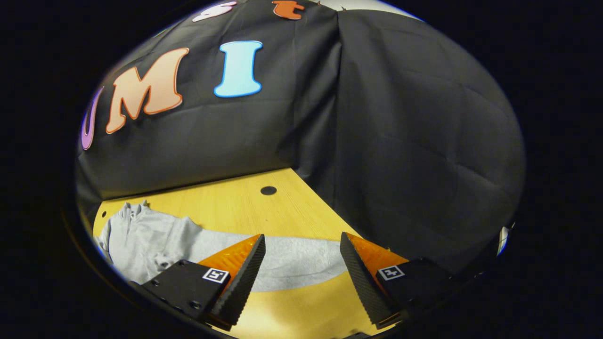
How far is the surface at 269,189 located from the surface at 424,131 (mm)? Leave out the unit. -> 653
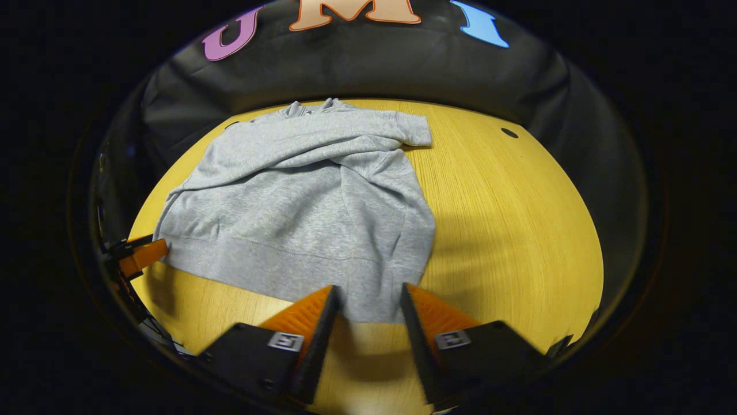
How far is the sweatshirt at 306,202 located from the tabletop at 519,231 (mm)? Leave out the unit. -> 270
